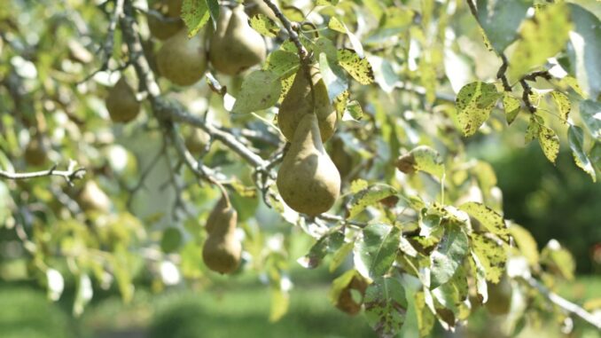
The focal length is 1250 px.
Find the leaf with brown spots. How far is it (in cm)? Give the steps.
Pixel: (355, 66)
Opposite edges: (338, 51), (372, 82)
Size in pixels = √((372 − 338)² + (82 − 51)²) = 46 px
Real size ≈ 4.6 cm
Distance = focal length × real size ÷ size in pixels = 1250 × 4.6 ÷ 46 = 125.0 cm
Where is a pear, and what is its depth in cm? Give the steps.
Pixel: (308, 171)
Opposite edges: (305, 114), (311, 215)
Size in pixels = √((311 − 305)² + (215 − 114)²) = 101 px
Real size ≈ 9.9 cm
Distance = focal length × real size ÷ size in pixels = 1250 × 9.9 ÷ 101 = 122.5 cm
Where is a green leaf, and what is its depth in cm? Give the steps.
Pixel: (448, 255)
Opposite edges: (433, 288), (460, 227)
Size in pixels = √((460 − 433)² + (288 − 227)²) = 67 px
Real size ≈ 6.9 cm
Distance = focal length × real size ÷ size in pixels = 1250 × 6.9 ÷ 67 = 128.7 cm
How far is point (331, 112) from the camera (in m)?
1.267
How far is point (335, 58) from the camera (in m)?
1.208
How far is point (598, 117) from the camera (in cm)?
123.3
